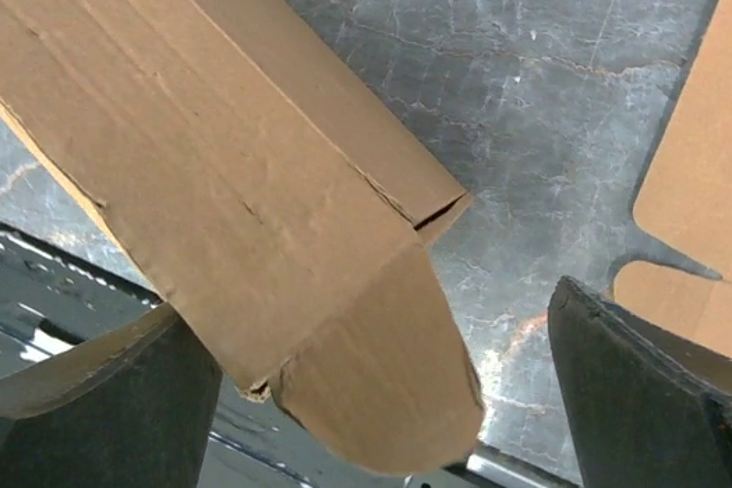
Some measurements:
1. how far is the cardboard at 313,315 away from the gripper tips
3.5 cm
